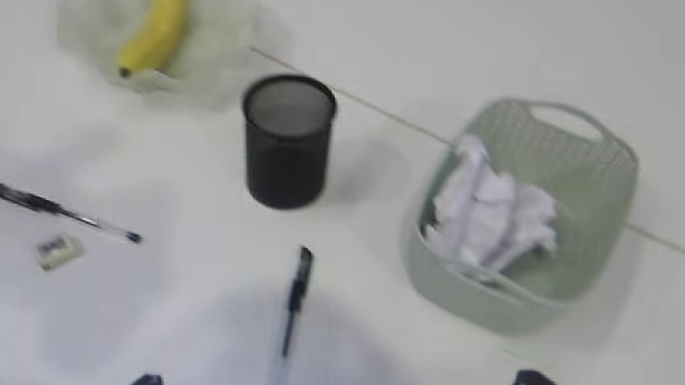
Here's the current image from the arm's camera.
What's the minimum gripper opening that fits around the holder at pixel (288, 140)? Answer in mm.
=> 74mm.
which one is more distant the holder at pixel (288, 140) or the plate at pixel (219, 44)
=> The plate.
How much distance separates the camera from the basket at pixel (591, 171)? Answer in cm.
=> 57.8cm.
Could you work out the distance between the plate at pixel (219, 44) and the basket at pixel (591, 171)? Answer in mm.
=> 438mm.
